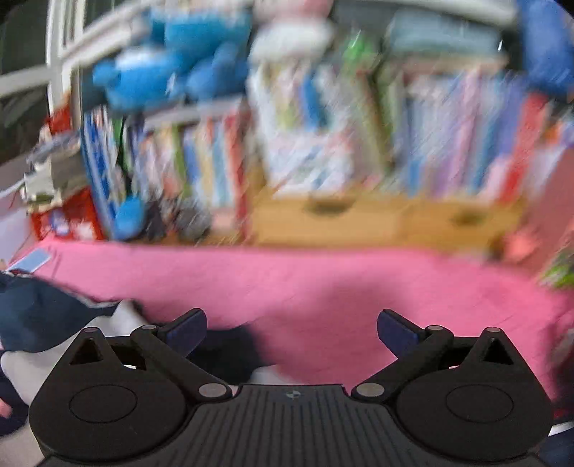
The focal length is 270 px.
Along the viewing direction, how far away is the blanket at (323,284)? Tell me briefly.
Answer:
Estimated at 0.367m.
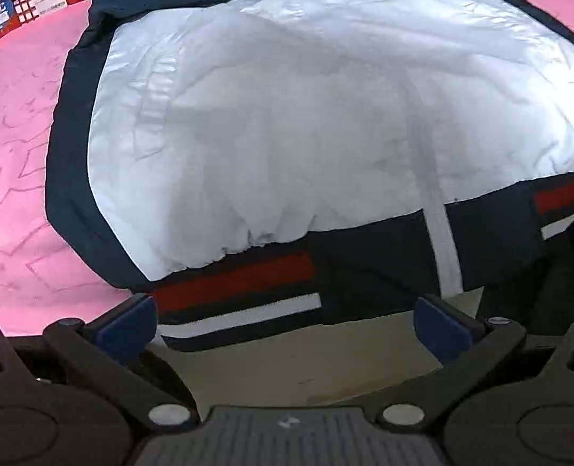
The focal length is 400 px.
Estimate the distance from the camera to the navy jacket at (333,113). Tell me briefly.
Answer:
0.191m from the camera.
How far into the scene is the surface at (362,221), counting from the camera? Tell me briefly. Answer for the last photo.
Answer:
I'd say 0.191m.
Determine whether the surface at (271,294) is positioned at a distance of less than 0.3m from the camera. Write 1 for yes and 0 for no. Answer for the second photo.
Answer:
1
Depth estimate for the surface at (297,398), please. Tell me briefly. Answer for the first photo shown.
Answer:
About 0.056m from the camera.
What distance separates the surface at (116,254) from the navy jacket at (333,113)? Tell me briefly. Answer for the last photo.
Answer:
Estimated: 0.128m.
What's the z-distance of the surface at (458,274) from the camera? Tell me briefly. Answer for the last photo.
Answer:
Maybe 0.201m.
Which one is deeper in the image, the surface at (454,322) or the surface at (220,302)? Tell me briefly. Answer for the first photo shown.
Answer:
My answer is the surface at (220,302).
